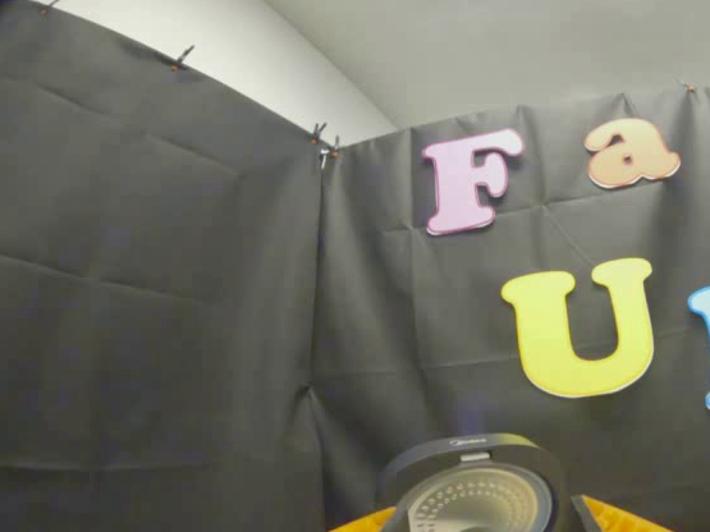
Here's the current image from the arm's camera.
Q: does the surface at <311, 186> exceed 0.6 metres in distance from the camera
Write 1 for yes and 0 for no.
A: 1
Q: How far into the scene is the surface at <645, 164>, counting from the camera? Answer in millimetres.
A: approximately 842 millimetres
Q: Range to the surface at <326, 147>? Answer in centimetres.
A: approximately 151.9 centimetres
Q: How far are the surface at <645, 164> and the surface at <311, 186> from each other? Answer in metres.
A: approximately 1.052 metres
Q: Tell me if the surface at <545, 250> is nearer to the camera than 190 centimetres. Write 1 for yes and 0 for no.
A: 1
